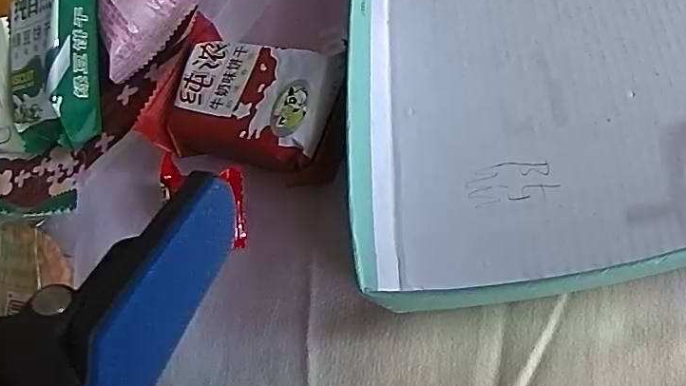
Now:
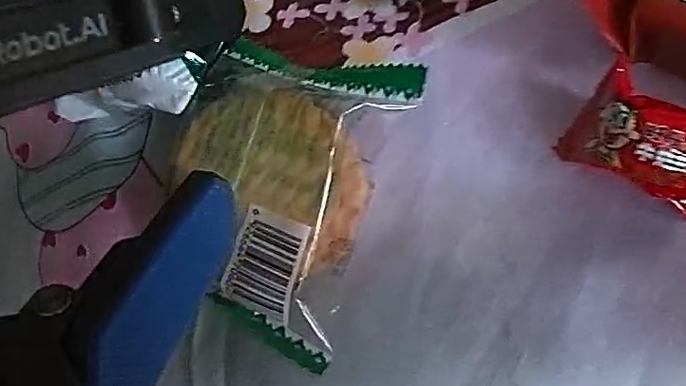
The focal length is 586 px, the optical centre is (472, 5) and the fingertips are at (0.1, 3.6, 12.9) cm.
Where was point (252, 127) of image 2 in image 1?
out of view
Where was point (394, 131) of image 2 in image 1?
[77, 233]
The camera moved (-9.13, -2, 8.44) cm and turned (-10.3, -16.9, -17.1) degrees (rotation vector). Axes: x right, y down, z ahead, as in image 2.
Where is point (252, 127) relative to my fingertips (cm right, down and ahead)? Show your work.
In image 1: out of view, so can't triangulate
Depth ≈ 13.2 cm
Right of the camera ≈ -5.3 cm
Down from the camera ≈ 2.9 cm
Offset = (right, down, depth) - fingertips = (-5.3, 2.9, 13.2) - (0.1, 3.6, 12.9) = (-5.4, -0.7, 0.3) cm
Between the fingers? no
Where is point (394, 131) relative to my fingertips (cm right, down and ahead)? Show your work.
In image 1: (77, 233)
Lens distortion: too large to triangulate
Depth ≈ 14.8 cm
Right of the camera = (x - centre x) * depth / focal length = (394 - 472) * 14.8 / 586 = -2.0 cm
Down from the camera = (y - centre y) * depth / focal length = (131 - 5) * 14.8 / 586 = 3.2 cm
Offset = (right, down, depth) - fingertips = (-2.0, 3.2, 14.8) - (0.1, 3.6, 12.9) = (-2.1, -0.4, 1.9) cm
Between the fingers? no
